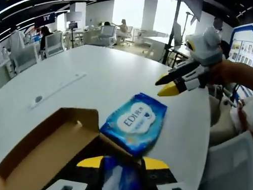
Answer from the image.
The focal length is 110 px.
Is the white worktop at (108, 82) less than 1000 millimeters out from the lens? yes
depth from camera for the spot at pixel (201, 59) 170 millimeters
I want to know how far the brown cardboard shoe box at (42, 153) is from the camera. 144 millimeters
